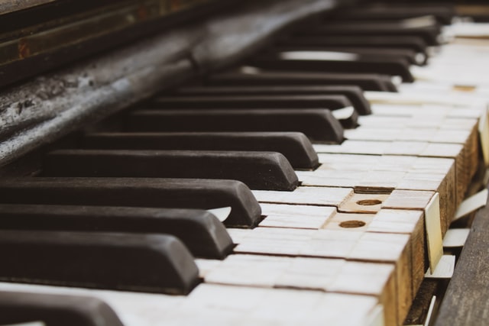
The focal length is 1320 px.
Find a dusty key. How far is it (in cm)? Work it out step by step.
Location: (176, 166)
Opposite edges: (45, 159), (293, 170)
Size in the image = sqrt((293 - 45)**2 + (170 - 159)**2) = 248 px
Physical size ~ 8.3 cm
Distance = focal length * physical size / size in the image = 1320 * 8.3 / 248 = 44.2 cm
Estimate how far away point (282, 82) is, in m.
0.58
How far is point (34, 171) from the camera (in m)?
0.47
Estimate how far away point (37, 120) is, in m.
0.47
